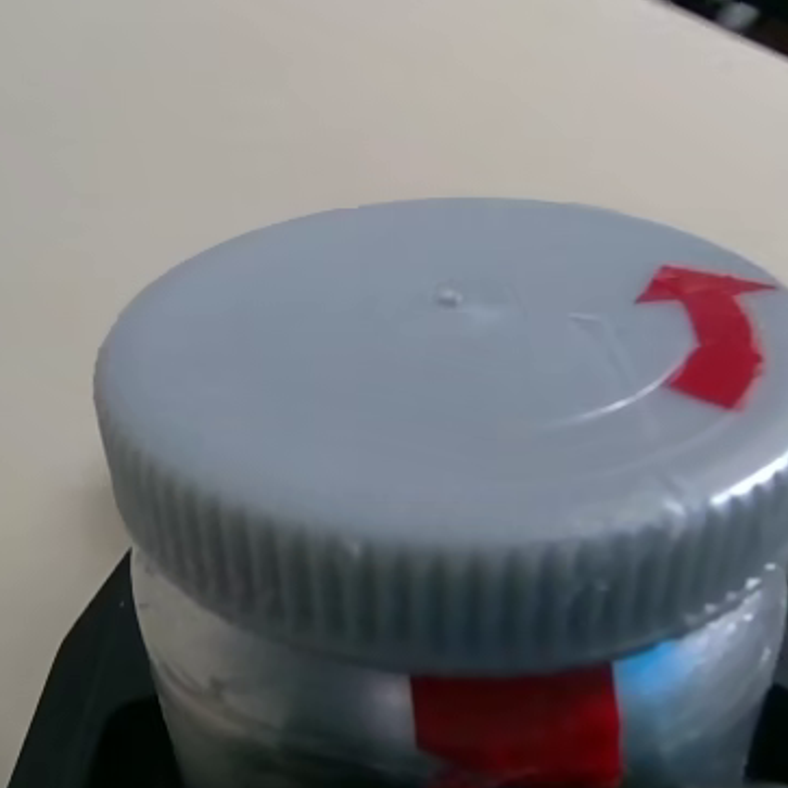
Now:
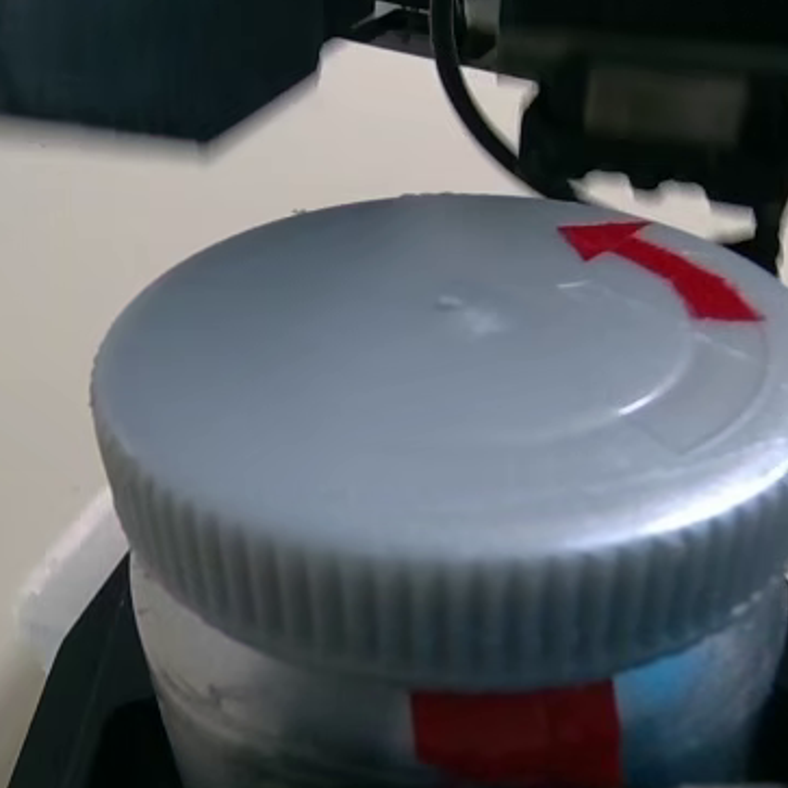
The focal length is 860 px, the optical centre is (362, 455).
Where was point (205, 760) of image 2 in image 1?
on the gripper
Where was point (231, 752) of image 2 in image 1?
on the gripper
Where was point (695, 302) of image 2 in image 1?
on the gripper
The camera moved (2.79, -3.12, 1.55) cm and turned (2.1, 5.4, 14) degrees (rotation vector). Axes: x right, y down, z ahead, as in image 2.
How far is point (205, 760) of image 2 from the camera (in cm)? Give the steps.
Same point in image 1: it moves with the camera, so can't triangulate
Depth ≈ 7.4 cm
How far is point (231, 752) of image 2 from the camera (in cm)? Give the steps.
Same point in image 1: it moves with the camera, so can't triangulate
Depth ≈ 7.0 cm
